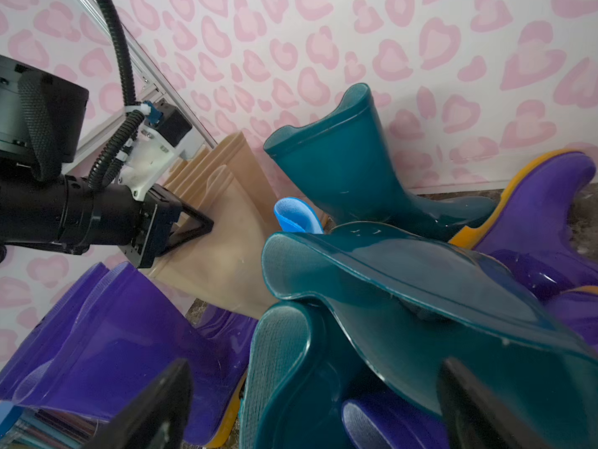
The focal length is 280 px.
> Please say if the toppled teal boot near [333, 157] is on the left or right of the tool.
Right
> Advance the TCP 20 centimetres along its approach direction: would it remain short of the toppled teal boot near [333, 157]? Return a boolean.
True
